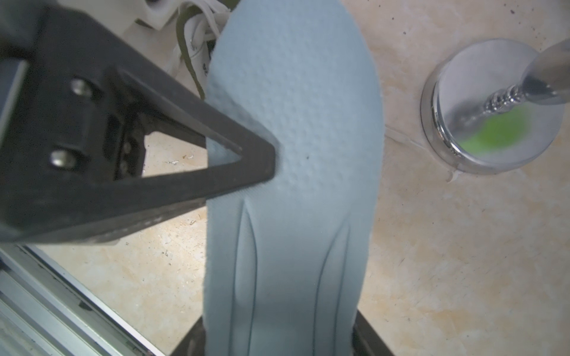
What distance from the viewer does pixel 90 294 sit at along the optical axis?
26.0 cm

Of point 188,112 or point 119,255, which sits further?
point 119,255

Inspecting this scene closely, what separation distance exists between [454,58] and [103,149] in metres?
0.34

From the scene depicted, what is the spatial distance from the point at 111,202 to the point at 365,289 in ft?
0.87

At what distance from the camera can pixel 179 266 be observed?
0.841ft

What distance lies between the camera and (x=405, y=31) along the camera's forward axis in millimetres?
255

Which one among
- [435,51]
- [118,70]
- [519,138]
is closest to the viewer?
[118,70]

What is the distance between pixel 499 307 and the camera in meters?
0.24

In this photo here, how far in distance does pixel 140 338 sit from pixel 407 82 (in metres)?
0.46

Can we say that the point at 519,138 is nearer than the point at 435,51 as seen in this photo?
Yes

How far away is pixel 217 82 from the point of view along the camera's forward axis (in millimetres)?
78

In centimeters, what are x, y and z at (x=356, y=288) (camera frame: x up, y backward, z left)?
(-3.7, -7.8, -2.9)

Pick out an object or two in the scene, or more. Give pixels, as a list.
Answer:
- insole [290,184]

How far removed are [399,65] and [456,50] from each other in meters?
0.07

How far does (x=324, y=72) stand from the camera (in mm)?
77

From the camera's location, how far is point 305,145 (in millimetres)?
78

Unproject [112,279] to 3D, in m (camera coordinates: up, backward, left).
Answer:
(-0.110, -0.259, 0.220)

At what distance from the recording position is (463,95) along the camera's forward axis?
227mm
